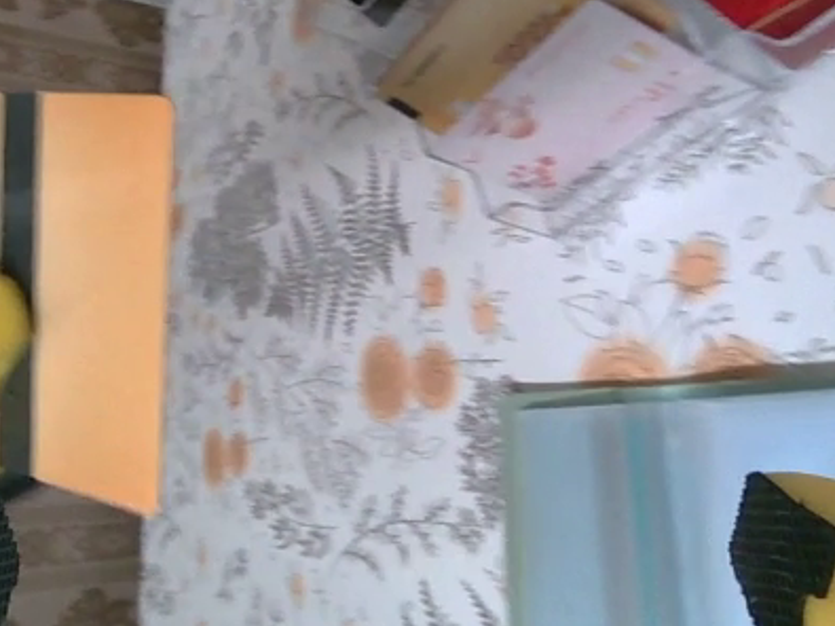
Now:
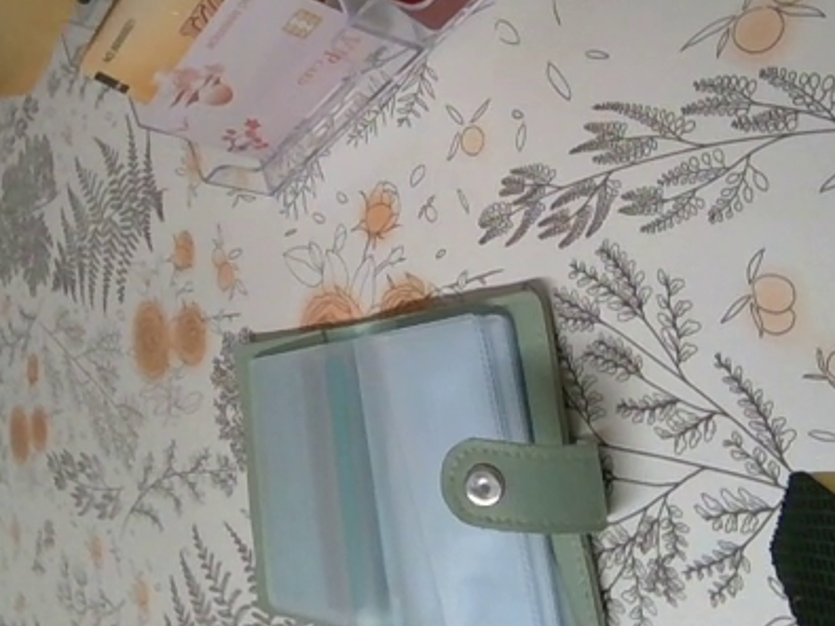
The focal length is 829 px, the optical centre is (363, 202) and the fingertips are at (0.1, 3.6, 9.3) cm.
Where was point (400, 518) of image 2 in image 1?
[720, 610]
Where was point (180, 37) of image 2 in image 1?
[492, 64]
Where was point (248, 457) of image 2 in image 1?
[505, 515]
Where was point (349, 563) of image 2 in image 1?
out of view
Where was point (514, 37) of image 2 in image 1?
out of view
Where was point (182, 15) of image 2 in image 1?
[499, 42]
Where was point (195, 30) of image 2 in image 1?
[512, 58]
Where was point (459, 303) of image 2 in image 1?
[814, 375]
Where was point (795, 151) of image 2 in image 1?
out of view
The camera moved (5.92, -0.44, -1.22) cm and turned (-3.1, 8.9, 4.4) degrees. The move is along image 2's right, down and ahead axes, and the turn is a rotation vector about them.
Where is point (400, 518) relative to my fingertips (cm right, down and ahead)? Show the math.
Match in image 1: (720, 610)
Lens distortion: small
Corrected for the turn = (720, 610) rotated by (3.1, -8.9, -4.4) degrees = (595, 514)
Disparity in x = 595 - 400 = 195 px
Pixels from centre = 595 - 363 = 232 px
Depth = (focal length × move right - pixels from centre × move ahead) / disparity = (829 × 5.92 - 232 × (-1.22)) / 195 = (4907.68 - (-283.04)) / 195 = 5190.72 / 195 = 26.6 cm
Right of the camera = (x - centre x) × depth / focal length = (400 - 363) × 26.6 / 829 = 1.2 cm
Down from the camera = (y - centre y) × depth / focal length = (518 - 202) × 26.6 / 829 = 10.1 cm
Offset = (right, down, depth) - fingertips = (1.2, 10.1, 26.6) - (0.1, 3.6, 9.3) = (1.1, 6.5, 17.3) cm
Between the fingers? no
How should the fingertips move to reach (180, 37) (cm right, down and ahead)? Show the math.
Match in image 1: (492, 64)
Lens distortion: small
Corrected for the turn = (492, 64) rotated by (3.1, -8.9, -4.4) degrees = (350, 15)
Disparity in x = 350 - 180 = 170 px
Pixels from centre = 350 - 363 = -13 px
Depth = (focal length × move right - pixels from centre × move ahead) / disparity = (829 × 5.92 - (-13) × (-1.22)) / 170 = (4907.68 - 15.86) / 170 = 4891.82 / 170 = 28.8 cm
Right of the camera = (x - centre x) × depth / focal length = (180 - 363) × 28.8 / 829 = -6.4 cm
Down from the camera = (y - centre y) × depth / focal length = (37 - 202) × 28.8 / 829 = -5.7 cm
Offset = (right, down, depth) - fingertips = (-6.4, -5.7, 28.8) - (0.1, 3.6, 9.3) = (-6.5, -9.3, 19.5) cm
Between the fingers? no
